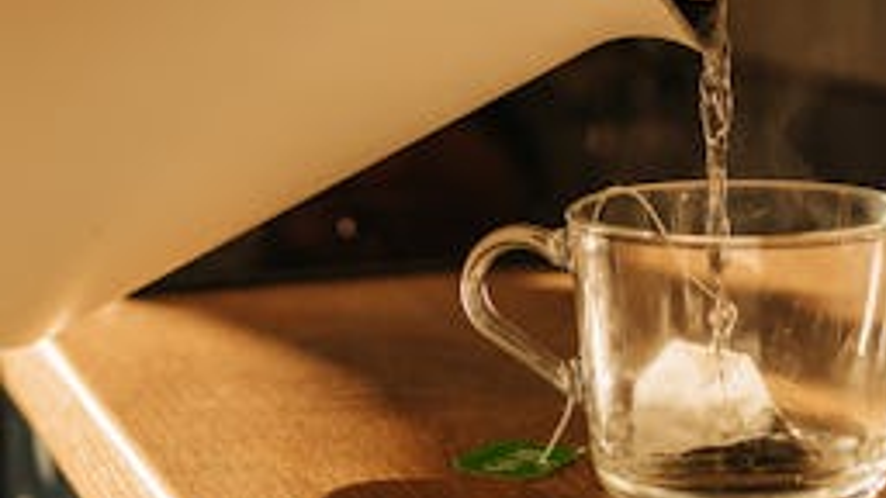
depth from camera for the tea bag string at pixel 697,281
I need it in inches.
34.2 in.
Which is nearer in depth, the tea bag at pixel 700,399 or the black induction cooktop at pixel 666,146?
The tea bag.
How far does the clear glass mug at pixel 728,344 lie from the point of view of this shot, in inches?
34.5 in.
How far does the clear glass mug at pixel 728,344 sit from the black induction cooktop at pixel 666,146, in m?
0.620 m.
